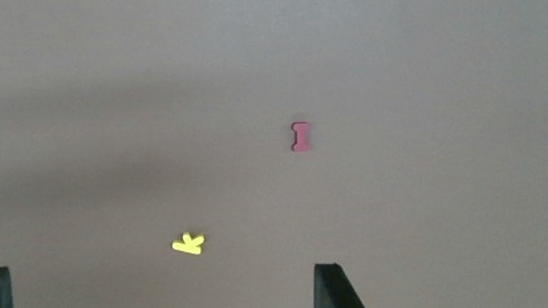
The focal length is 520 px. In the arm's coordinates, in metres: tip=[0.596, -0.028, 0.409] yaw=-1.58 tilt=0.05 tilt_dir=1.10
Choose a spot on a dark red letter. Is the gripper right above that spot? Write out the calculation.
Dark red letter: pixel (301, 138)
Where the gripper would land: (201, 104)
Offset right in the picture ~ 0.111 m
Offset up in the picture ~ -0.038 m
Picture right, in the arm's axes = (cos(yaw), sin(yaw)) = (cos(-1.58), sin(-1.58)) = (-0.009, -1.000)
Picture up, in the arm's axes = (-sin(yaw), cos(yaw)) = (1.000, -0.009)
Move = offset right * picture right + offset up * picture up = 0.111 * (-0.009, -1.000) + (-0.038) * (1.000, -0.009) = (-0.039, -0.111) m
Goal = tip + move = (0.596, -0.028) + (-0.039, -0.111) = (0.557, -0.139) m
Distance to move = sqrt((-0.039)**2 + (-0.111)**2) = 0.118 m
Lined up (within 0.02 m)? 0.118 >= 0.02, so no
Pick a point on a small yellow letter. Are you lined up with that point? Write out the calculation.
Small yellow letter: pixel (189, 244)
Where the gripper would land: (201, 104)
Offset right in the picture ~ -0.016 m
Offset up in the picture ~ -0.160 m
Picture right, in the arm's axes = (cos(yaw), sin(yaw)) = (cos(-1.58), sin(-1.58)) = (-0.009, -1.000)
Picture up, in the arm's axes = (-sin(yaw), cos(yaw)) = (1.000, -0.009)
Move = offset right * picture right + offset up * picture up = -0.016 * (-0.009, -1.000) + (-0.160) * (1.000, -0.009) = (-0.160, 0.017) m
Goal = tip + move = (0.596, -0.028) + (-0.160, 0.017) = (0.436, -0.011) m
Distance to move = sqrt((-0.160)**2 + 0.017**2) = 0.161 m
Lined up (within 0.02 m)? 0.161 >= 0.02, so no
